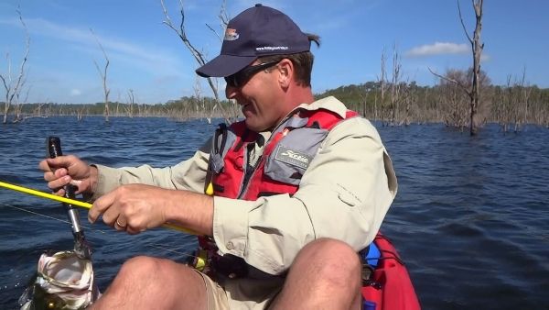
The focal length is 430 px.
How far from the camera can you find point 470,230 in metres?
5.66

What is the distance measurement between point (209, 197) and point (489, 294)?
3.16 m

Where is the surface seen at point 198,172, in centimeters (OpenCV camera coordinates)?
(-52, 12, 294)

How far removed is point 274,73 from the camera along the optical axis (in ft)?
7.93

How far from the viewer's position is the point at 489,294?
377cm

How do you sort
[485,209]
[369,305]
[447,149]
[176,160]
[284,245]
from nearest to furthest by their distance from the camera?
[284,245]
[369,305]
[485,209]
[176,160]
[447,149]

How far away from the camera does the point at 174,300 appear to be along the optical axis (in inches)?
70.0

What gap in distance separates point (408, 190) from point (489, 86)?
146 feet

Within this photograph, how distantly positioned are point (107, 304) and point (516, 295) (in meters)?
3.55

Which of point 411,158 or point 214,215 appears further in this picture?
point 411,158

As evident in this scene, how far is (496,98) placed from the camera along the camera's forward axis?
48938 millimetres

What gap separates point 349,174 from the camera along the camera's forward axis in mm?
1811

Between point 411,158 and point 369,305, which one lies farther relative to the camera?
point 411,158

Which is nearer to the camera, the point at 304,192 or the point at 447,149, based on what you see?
the point at 304,192

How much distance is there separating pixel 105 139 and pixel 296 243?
801 inches

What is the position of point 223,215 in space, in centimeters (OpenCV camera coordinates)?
(-19, 23, 164)

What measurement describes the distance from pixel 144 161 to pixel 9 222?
6.46 m

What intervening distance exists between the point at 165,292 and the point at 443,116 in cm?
4729

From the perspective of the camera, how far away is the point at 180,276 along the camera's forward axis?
185 centimetres

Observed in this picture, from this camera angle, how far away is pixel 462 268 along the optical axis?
4336mm

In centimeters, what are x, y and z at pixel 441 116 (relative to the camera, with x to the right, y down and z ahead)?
(2011, -468, 5206)

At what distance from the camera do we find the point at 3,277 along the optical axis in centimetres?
399

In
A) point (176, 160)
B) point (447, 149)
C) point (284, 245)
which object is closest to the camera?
point (284, 245)
